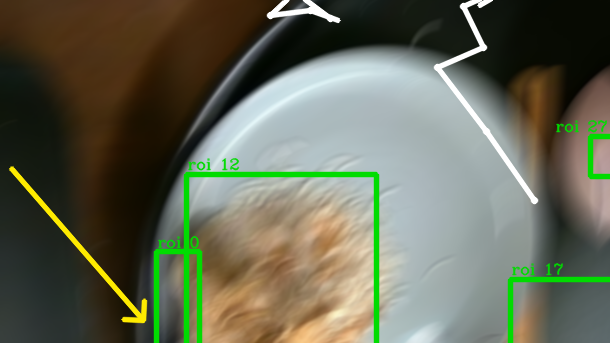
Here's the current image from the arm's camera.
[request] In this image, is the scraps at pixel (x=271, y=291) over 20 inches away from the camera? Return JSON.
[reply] {"estimate": false}
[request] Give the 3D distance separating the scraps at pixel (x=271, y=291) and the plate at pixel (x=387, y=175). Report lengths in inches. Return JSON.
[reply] {"estimate_in": 3.1}
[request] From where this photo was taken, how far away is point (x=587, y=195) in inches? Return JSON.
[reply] {"estimate_in": 9.7}
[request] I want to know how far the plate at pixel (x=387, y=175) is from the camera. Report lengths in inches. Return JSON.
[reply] {"estimate_in": 9.7}
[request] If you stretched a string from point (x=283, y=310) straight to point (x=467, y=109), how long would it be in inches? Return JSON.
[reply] {"estimate_in": 5.0}
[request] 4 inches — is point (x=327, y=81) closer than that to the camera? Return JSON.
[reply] {"estimate": false}
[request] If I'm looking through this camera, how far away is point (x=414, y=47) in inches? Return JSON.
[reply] {"estimate_in": 9.5}
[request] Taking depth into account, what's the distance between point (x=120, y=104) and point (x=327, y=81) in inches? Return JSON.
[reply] {"estimate_in": 3.4}
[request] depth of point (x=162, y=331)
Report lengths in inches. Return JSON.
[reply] {"estimate_in": 8.7}
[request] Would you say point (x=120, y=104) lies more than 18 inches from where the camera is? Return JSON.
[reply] {"estimate": false}
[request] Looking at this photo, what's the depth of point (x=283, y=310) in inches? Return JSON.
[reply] {"estimate_in": 8.8}
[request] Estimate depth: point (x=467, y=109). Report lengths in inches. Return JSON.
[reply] {"estimate_in": 9.4}
